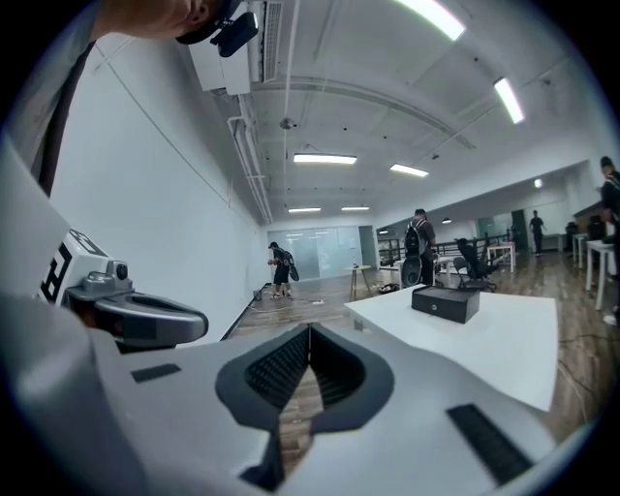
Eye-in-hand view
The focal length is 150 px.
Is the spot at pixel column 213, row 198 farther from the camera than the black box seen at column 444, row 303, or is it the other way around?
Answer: the spot at pixel column 213, row 198
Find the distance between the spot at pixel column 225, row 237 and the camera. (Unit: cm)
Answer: 222.3 cm
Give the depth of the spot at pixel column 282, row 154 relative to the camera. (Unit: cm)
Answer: 326.5 cm
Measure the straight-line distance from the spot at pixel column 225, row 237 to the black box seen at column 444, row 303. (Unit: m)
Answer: 2.670 m
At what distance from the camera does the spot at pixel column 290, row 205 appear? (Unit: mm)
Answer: 5377 mm
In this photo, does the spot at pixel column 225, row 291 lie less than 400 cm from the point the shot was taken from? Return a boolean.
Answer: true
